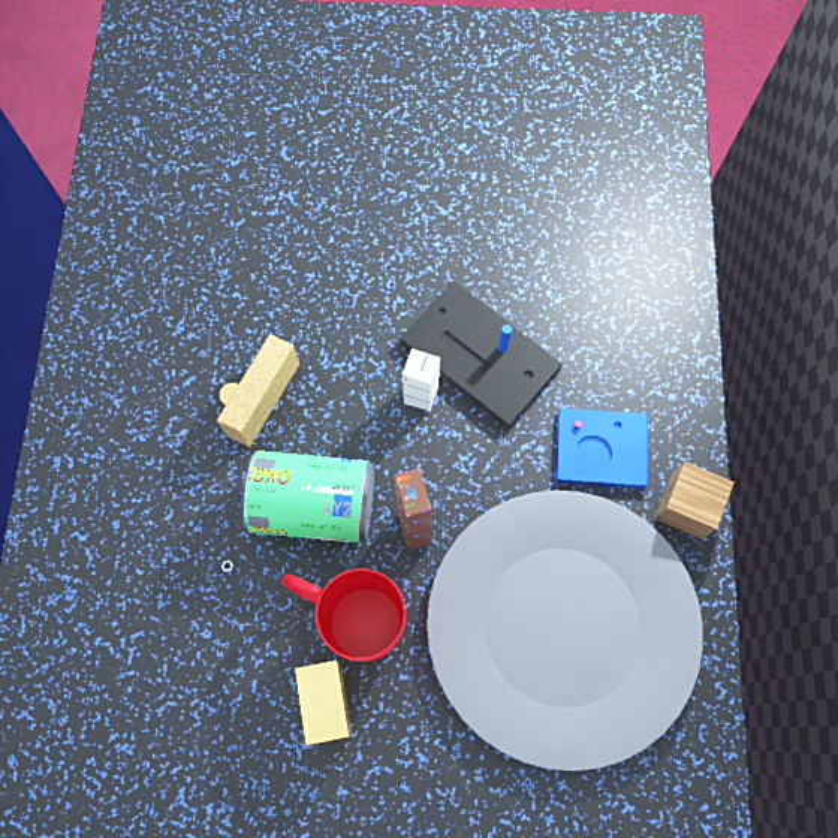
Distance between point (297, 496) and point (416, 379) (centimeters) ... 14.8
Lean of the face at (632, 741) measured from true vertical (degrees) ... 76
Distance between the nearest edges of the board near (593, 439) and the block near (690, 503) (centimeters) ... 1.8
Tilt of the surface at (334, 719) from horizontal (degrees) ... 0
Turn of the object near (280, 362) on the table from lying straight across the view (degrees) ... 63
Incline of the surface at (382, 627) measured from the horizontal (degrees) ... 0
